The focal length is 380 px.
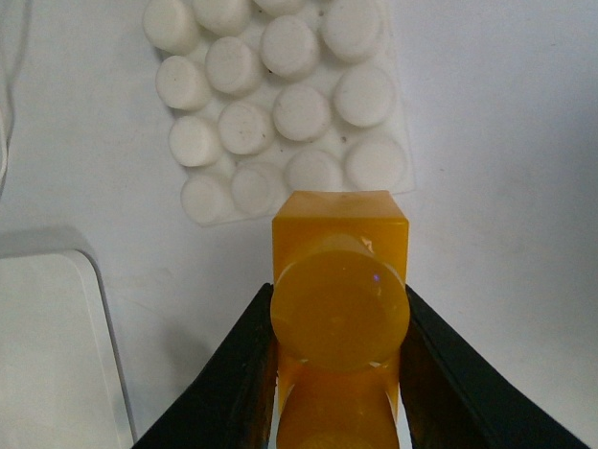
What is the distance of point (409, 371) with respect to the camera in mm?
87

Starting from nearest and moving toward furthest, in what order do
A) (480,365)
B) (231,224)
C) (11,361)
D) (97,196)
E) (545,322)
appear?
(480,365)
(545,322)
(231,224)
(97,196)
(11,361)

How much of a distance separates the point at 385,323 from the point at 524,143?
14.7cm

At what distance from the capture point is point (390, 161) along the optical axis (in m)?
0.174

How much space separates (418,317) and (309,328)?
27mm

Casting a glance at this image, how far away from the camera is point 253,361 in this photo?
0.233ft

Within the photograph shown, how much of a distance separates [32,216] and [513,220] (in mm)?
325

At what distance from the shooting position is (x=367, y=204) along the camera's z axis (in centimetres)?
10.1

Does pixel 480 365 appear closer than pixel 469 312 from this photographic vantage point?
Yes

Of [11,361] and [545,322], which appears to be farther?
[11,361]

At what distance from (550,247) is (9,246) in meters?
0.372

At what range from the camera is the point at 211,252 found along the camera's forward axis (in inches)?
9.52

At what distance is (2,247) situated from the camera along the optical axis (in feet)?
1.003

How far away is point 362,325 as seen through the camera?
73 millimetres

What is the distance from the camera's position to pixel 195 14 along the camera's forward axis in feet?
0.639

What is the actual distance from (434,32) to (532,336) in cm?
15.5

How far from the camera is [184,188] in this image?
0.698 feet

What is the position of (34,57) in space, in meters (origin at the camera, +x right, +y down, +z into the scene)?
(-0.183, -0.116, 0.263)

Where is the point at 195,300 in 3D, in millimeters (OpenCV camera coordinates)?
(-68, 50, 252)

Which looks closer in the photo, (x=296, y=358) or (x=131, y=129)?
(x=296, y=358)

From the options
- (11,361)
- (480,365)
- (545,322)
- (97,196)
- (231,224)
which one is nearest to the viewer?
(480,365)

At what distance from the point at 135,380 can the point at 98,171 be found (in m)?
0.155

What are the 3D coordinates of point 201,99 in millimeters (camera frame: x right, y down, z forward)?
(-52, -67, 205)
